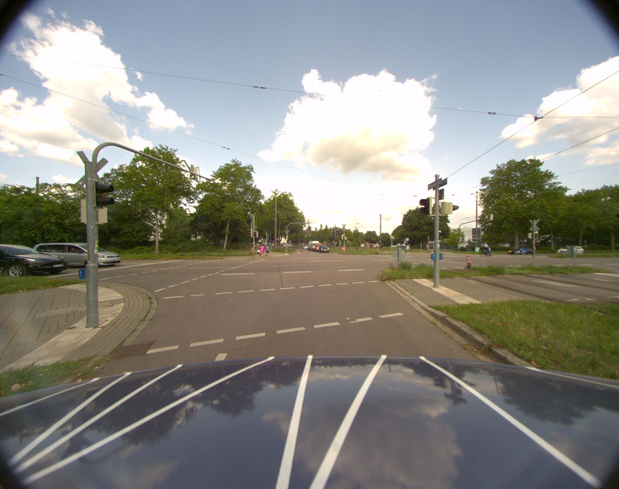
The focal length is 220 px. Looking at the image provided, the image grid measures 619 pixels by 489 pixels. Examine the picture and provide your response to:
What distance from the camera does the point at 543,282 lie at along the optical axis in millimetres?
9018

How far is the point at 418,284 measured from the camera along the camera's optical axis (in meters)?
8.28

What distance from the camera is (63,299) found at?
22.3 feet

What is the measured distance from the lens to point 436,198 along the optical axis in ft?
22.3

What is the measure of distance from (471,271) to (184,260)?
22341 millimetres

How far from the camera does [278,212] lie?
41.4m

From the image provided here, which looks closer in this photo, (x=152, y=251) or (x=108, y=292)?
(x=108, y=292)

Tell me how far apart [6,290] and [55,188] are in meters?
34.8

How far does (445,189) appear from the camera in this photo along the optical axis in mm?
6706

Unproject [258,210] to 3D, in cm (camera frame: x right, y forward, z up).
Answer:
(-852, 3540, 591)

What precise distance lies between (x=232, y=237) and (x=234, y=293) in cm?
3541

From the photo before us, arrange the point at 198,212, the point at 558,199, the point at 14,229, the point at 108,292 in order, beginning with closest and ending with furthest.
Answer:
1. the point at 108,292
2. the point at 14,229
3. the point at 198,212
4. the point at 558,199

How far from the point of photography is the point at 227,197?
37.0 m

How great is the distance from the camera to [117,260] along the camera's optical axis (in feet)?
48.7

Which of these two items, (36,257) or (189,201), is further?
(189,201)

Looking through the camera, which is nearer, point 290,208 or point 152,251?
point 152,251

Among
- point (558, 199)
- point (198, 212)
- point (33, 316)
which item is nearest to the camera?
point (33, 316)

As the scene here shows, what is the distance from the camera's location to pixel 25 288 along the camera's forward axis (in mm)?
7897

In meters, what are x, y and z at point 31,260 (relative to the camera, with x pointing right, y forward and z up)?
(-13.47, 10.47, -0.65)

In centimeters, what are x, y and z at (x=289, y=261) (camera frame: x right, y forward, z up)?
(-196, 1996, -132)

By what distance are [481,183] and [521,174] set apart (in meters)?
6.07

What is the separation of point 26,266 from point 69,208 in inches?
1023

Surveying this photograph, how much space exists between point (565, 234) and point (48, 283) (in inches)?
3516
